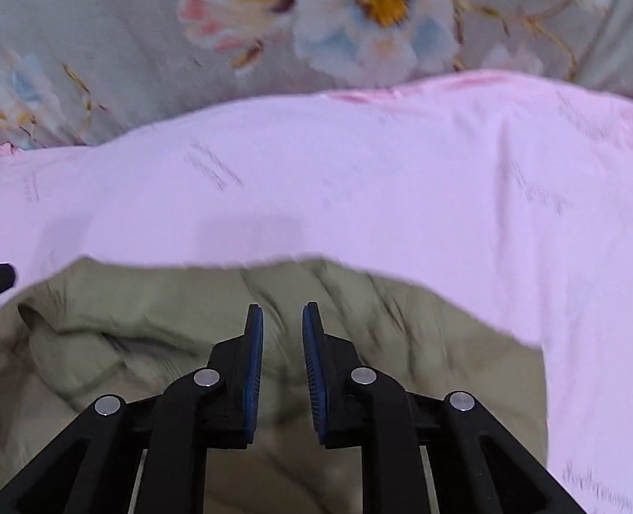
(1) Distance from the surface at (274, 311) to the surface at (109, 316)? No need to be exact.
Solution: Best guess: 5 inches.
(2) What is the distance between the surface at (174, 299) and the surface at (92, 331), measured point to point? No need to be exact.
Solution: The distance is about 3 inches.
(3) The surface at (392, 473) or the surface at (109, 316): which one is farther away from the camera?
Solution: I think the surface at (109, 316).
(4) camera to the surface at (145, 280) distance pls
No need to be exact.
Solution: 8 inches.
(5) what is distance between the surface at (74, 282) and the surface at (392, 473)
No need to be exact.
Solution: Just about 10 inches.
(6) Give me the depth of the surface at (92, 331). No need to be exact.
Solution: About 7 inches.
